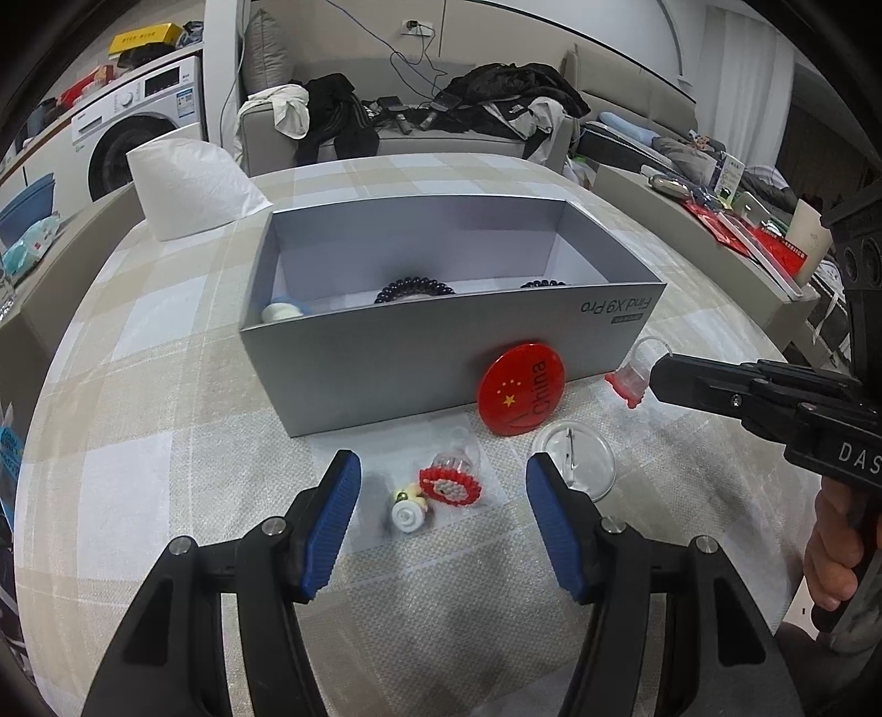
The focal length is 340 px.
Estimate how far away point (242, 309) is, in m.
0.096
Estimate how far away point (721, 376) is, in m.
0.096
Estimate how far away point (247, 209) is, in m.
0.288
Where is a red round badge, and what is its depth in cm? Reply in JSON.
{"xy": [519, 391], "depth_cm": 13.7}
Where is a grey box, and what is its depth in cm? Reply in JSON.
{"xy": [356, 362], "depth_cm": 11.5}
